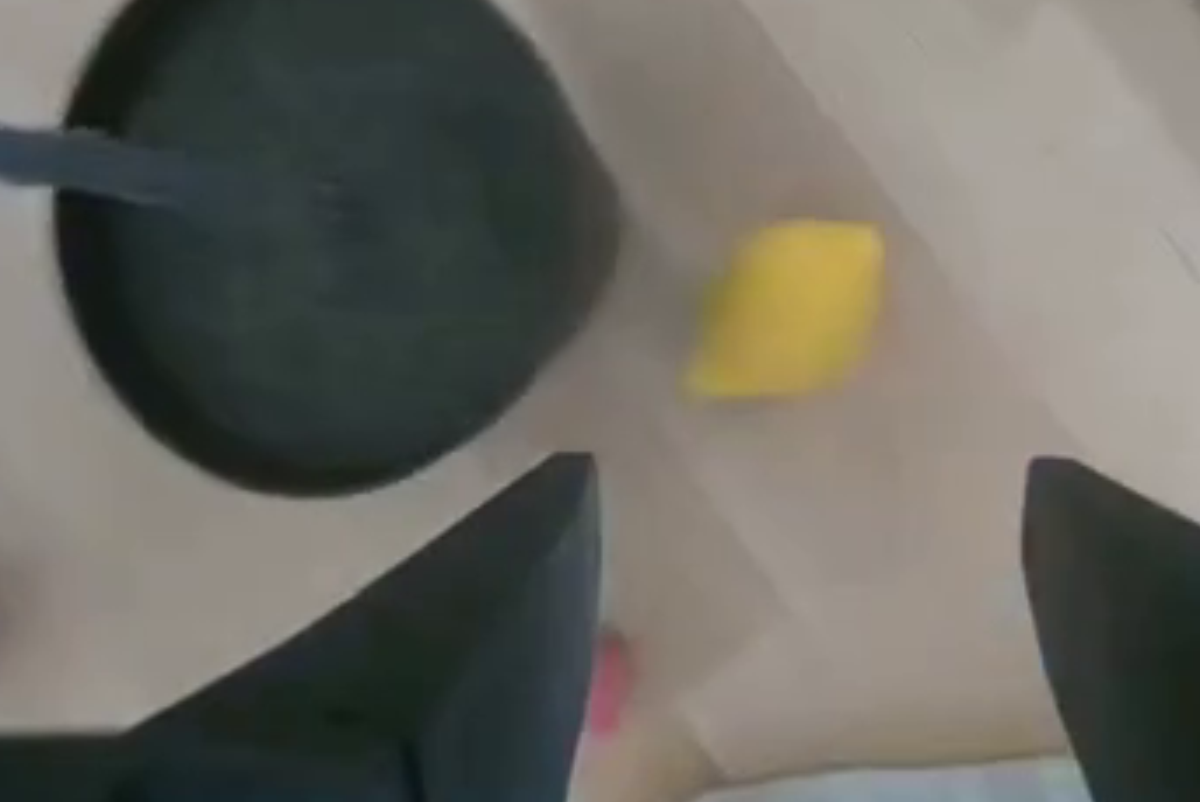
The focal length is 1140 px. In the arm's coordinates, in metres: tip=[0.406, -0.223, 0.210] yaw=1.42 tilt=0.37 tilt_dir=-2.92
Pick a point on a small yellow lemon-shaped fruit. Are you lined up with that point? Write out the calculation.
Small yellow lemon-shaped fruit: at (788, 306)
Spot straight below the gripper: (850, 408)
Offset right in the picture ≈ -0.016 m
Offset up in the picture ≈ 0.029 m
Picture right, in the arm's axes = (cos(yaw), sin(yaw)) = (cos(1.42), sin(1.42)) = (0.150, 0.989)
Picture up, in the arm's axes = (-sin(yaw), cos(yaw)) = (-0.989, 0.150)
Move = offset right * picture right + offset up * picture up = -0.016 * (0.150, 0.989) + 0.029 * (-0.989, 0.150) = (-0.031, -0.011) m
Goal = tip + move = (0.406, -0.223) + (-0.031, -0.011) = (0.375, -0.234) m
Length of the move = sqrt((-0.031)^2 + (-0.011)^2) = 0.033 m
Lined up (within 0.02 m)? 0.033 >= 0.02, so no
